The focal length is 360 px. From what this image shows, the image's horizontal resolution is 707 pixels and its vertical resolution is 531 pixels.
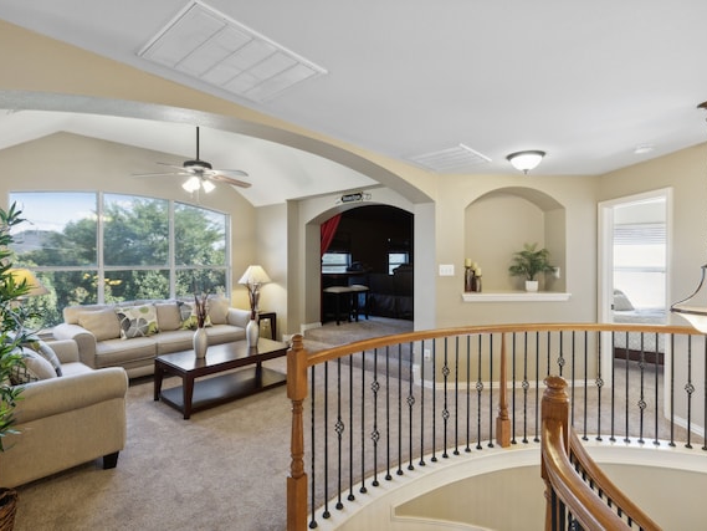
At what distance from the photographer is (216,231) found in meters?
6.09

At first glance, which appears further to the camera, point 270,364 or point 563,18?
point 270,364

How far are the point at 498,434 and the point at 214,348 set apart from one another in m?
3.04

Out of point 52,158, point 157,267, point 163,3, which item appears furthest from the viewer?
point 157,267

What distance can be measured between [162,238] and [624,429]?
613 cm

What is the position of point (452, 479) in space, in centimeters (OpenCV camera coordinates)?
(71, 153, 252)

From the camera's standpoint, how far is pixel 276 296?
19.9 ft

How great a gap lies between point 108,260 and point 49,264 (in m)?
0.63

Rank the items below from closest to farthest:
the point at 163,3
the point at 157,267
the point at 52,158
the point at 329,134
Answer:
the point at 163,3, the point at 329,134, the point at 52,158, the point at 157,267

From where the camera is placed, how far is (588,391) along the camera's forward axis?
12.5ft

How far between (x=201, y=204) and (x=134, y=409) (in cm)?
339

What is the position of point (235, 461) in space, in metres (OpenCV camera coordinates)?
(-0.83, 1.38, 2.53)

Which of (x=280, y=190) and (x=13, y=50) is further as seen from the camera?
(x=280, y=190)

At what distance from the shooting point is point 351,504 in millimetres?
2119

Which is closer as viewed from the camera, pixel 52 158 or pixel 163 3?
pixel 163 3

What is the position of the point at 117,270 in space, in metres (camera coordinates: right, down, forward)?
(-3.32, 0.07, 5.10)

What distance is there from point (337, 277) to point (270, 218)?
1949 millimetres

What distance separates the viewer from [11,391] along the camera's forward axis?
5.94ft

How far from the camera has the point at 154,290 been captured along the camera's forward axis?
5.46m

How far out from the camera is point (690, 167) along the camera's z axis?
299 centimetres

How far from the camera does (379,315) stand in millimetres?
7340

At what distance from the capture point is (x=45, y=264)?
15.0ft

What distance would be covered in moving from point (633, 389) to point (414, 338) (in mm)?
3155
